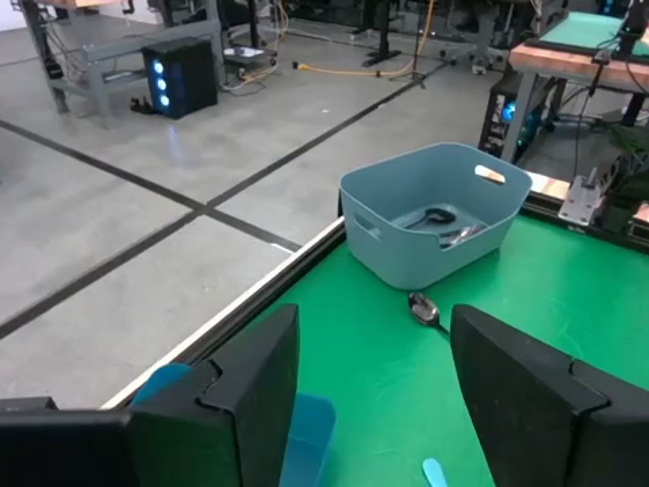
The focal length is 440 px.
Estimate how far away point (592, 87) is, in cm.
172.7
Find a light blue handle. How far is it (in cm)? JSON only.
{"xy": [431, 466], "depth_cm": 41.9}
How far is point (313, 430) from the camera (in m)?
0.424
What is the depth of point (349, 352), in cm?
53.0
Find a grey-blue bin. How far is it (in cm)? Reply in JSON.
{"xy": [429, 177], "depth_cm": 75.8}
